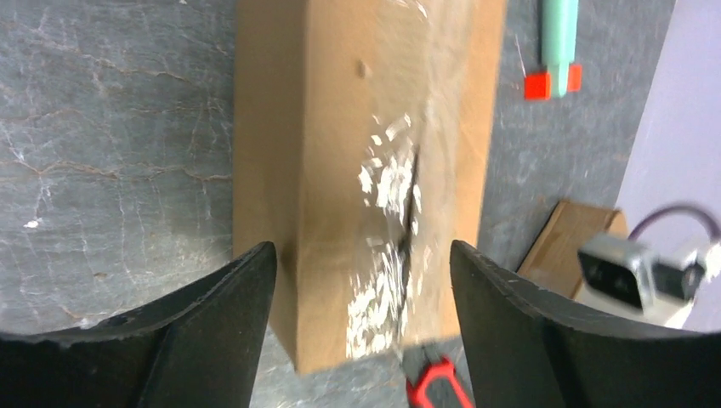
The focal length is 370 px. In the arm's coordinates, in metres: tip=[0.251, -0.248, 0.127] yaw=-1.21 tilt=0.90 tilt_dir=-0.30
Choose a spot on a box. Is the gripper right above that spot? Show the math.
Box: pixel (321, 76)
Where the gripper would land: (361, 251)
Gap right in the image ≈ -0.015 m
Gap up in the image ≈ 0.067 m
Image right, in the arm's axes = (cos(yaw), sin(yaw)) = (cos(-1.21), sin(-1.21)) = (0.353, -0.936)
Image up, in the arm's axes = (-sin(yaw), cos(yaw)) = (0.936, 0.353)
Move = gap right · image right + gap up · image up = -0.015 · (0.353, -0.936) + 0.067 · (0.936, 0.353) = (0.057, 0.038) m
Target = tip + move = (0.251, -0.248) + (0.057, 0.038) = (0.308, -0.210) m
Length of the move = √(0.057² + 0.038²) = 0.069 m
Lined up (within 0.02 m)? 0.069 ≥ 0.02, so no
